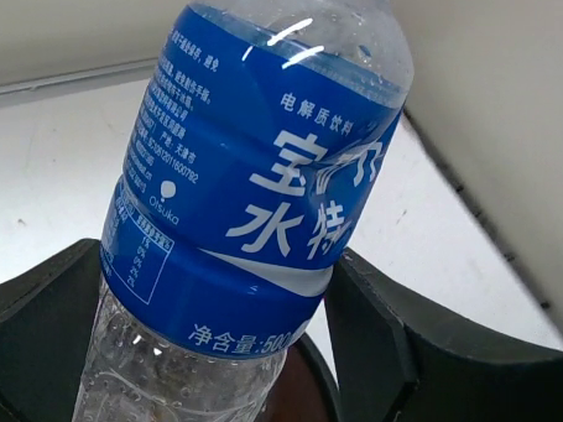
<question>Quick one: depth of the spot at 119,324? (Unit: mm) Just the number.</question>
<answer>125</answer>
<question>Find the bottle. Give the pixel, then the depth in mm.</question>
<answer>251,182, 100 millimeters</answer>
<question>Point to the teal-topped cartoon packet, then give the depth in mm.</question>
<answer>Not in this picture.</answer>
